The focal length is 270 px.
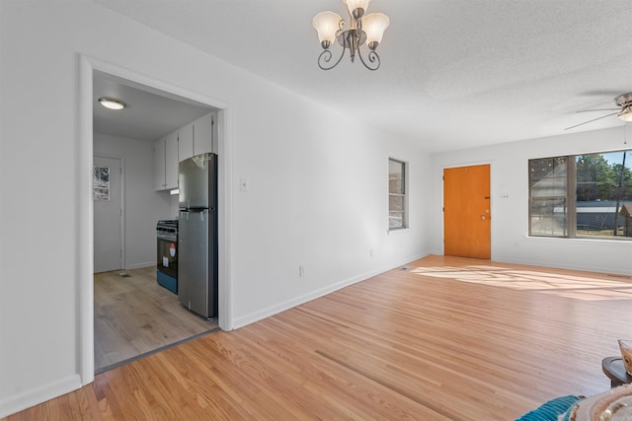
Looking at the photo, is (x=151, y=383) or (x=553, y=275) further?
(x=553, y=275)

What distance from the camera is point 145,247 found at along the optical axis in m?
5.25

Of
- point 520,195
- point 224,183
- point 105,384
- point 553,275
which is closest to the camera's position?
point 105,384

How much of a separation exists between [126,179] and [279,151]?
374cm

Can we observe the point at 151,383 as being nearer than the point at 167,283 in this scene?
Yes

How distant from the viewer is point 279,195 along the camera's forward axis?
2.94 metres

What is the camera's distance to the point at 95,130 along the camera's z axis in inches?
178

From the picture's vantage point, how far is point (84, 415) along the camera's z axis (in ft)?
4.78

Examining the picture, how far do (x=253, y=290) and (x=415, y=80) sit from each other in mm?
2703

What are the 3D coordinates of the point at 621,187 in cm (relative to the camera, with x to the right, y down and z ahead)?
(518, -39, 457)

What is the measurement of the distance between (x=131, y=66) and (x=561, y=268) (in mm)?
6890

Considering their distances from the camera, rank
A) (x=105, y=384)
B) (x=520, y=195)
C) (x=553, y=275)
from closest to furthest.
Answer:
(x=105, y=384), (x=553, y=275), (x=520, y=195)

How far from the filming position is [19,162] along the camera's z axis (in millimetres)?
1508

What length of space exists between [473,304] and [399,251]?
2196mm

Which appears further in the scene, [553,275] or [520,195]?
[520,195]

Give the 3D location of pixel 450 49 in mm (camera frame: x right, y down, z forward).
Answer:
(1124, -1343, 2250)

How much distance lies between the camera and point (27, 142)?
1529 mm

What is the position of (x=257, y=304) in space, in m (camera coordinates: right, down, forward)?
(-0.59, 0.94, 2.70)

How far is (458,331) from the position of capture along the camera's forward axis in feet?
7.93

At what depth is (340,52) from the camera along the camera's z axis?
7.71 feet

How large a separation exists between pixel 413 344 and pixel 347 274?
1749 millimetres

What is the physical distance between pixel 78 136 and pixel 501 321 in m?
3.74

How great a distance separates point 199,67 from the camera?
2.27 meters
